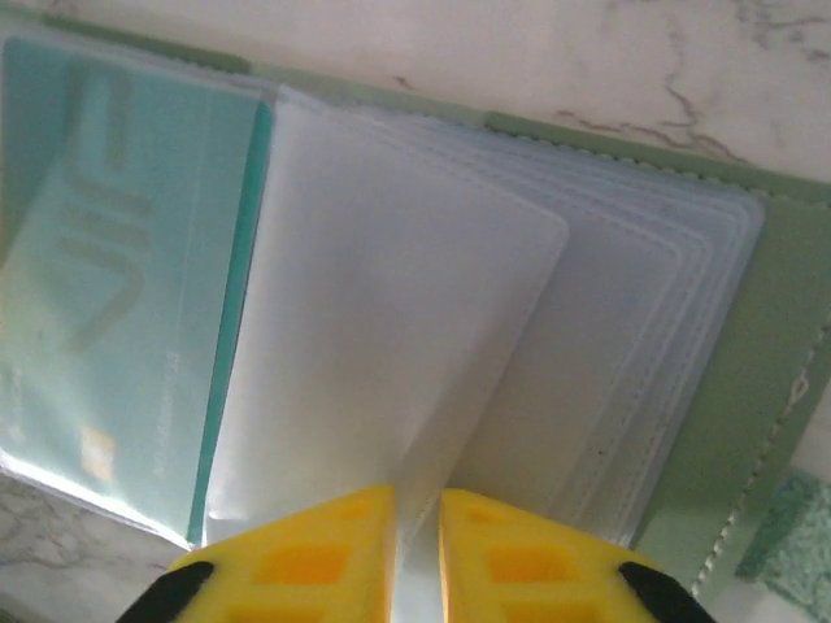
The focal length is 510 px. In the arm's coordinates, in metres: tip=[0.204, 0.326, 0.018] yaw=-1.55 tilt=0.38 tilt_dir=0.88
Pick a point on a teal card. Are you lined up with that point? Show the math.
Teal card: at (117, 286)
Spot straight below the gripper: (424, 501)
Offset right in the image ≈ -0.060 m
Offset up in the image ≈ 0.039 m
Image right, in the arm's axes = (cos(yaw), sin(yaw)) = (cos(-1.55), sin(-1.55)) = (0.021, -1.000)
Image up, in the arm's axes = (-sin(yaw), cos(yaw)) = (1.000, 0.021)
Move = offset right × image right + offset up × image up = -0.060 × (0.021, -1.000) + 0.039 × (1.000, 0.021) = (0.038, 0.061) m
Goal = tip + move = (0.204, 0.326) + (0.038, 0.061) = (0.242, 0.387) m
Length of the move = √(0.038² + 0.061²) = 0.072 m
Lined up (within 0.02 m)? 0.072 ≥ 0.02, so no
